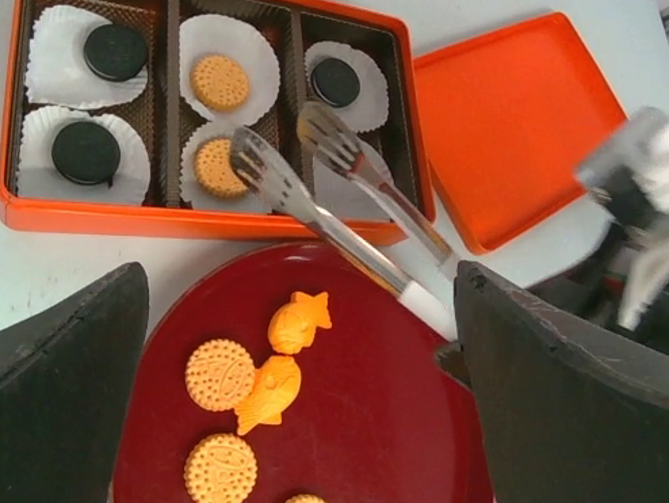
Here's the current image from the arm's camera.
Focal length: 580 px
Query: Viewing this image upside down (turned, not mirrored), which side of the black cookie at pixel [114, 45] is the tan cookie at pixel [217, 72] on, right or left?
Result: left
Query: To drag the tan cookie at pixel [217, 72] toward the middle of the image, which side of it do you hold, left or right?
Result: right
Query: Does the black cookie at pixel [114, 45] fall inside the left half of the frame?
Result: yes
